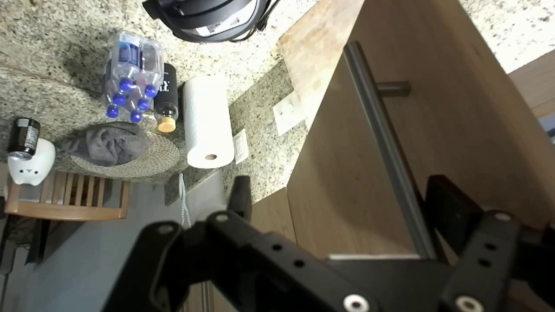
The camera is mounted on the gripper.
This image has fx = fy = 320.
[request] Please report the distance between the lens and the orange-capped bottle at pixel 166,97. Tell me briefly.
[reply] Depth: 38.4 inches.
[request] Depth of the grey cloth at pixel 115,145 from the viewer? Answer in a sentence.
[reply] The grey cloth at pixel 115,145 sits about 42.2 inches away.
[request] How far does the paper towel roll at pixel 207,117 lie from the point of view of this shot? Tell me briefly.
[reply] Roughly 41.0 inches.
